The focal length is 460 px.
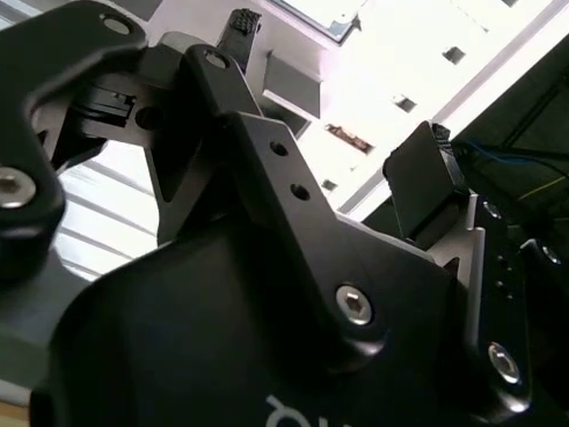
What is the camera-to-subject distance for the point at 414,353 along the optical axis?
79 mm

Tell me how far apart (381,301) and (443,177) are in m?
0.066

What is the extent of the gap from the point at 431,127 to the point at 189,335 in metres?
0.111

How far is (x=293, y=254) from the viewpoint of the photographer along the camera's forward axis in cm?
7.3

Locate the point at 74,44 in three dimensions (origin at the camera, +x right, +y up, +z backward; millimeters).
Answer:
(-41, 33, -89)

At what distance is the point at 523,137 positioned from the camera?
1202mm

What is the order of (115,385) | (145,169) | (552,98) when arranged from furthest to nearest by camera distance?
(552,98) → (145,169) → (115,385)

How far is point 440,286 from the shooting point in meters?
0.095

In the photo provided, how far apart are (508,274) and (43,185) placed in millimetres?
91

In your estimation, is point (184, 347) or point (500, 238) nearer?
point (184, 347)

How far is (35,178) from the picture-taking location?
0.212 ft

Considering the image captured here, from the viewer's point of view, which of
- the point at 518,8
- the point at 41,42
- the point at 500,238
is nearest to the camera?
the point at 41,42

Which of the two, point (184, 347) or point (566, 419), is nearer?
point (184, 347)

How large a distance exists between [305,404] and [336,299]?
1.5 cm

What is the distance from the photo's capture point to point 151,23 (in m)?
0.244

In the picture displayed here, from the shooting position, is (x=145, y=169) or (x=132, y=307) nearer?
(x=132, y=307)

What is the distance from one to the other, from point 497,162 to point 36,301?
1.370m

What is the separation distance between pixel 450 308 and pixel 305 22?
0.181m

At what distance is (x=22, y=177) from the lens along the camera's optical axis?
0.209 ft

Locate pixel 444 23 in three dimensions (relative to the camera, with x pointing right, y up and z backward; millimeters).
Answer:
(88, 104, -243)

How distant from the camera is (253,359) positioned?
6.6cm

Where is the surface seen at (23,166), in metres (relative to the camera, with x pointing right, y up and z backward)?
(-0.037, 0.007, -0.065)

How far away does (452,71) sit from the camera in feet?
0.859
